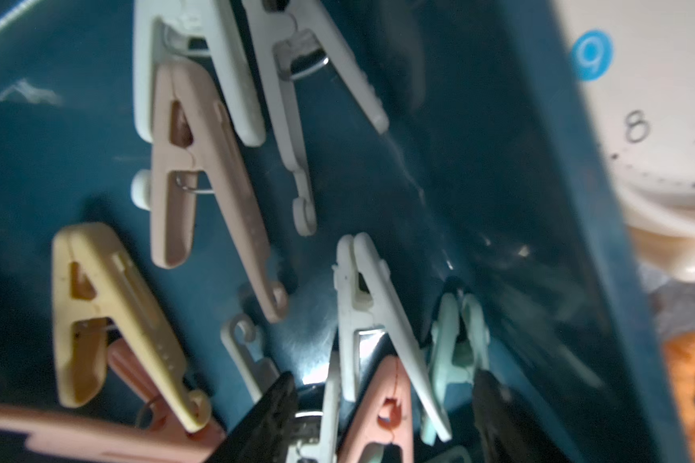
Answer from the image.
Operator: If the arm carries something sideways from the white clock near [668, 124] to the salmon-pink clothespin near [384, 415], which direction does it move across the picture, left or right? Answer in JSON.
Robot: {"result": "left"}
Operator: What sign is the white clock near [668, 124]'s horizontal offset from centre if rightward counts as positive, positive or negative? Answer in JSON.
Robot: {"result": "positive"}
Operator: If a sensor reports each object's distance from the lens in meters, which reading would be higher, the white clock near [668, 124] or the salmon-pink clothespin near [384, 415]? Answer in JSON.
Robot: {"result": "the salmon-pink clothespin"}
